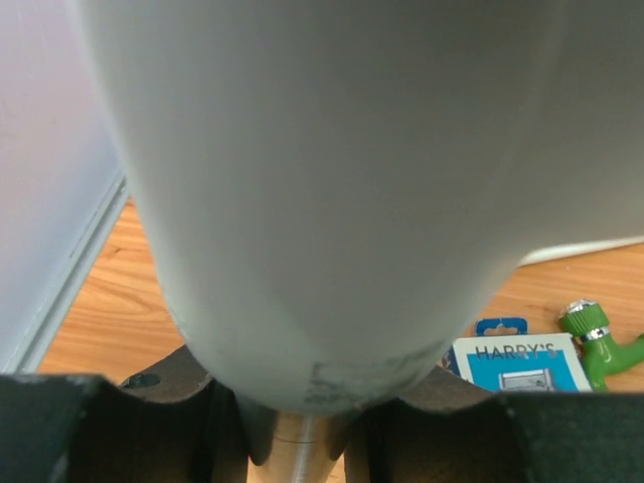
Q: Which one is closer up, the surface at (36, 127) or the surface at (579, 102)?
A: The surface at (579, 102).
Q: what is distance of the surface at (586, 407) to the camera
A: About 0.035 meters.
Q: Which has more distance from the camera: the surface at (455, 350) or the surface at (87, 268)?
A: The surface at (87, 268).
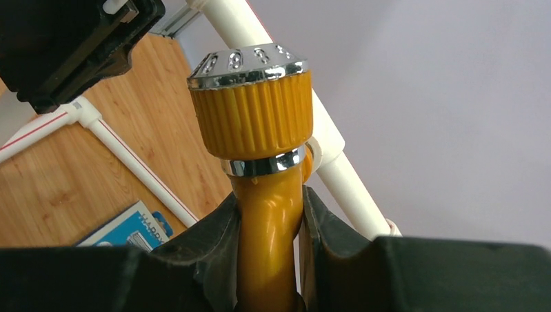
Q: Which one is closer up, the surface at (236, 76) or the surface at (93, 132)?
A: The surface at (236, 76).
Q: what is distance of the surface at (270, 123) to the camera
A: About 0.092 meters.
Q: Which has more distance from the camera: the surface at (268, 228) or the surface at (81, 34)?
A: The surface at (81, 34).
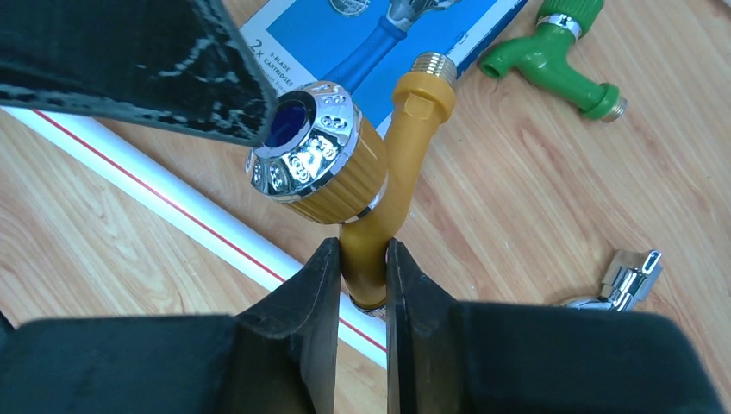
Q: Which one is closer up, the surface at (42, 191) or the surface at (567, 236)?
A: The surface at (42, 191).
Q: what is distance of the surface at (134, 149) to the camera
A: About 0.222 meters.
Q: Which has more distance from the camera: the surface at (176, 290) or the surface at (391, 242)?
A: The surface at (176, 290).
